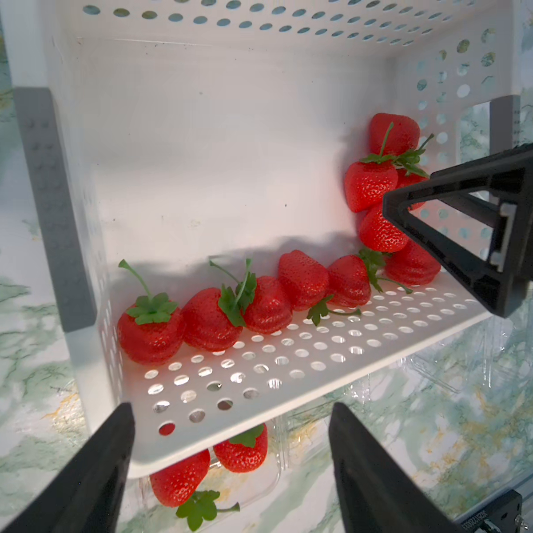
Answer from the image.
planar TCP move to the white basket at (213, 121)	left by 0.8 cm; up by 7.0 cm
the strawberry at (151, 324) left/right of gripper	left
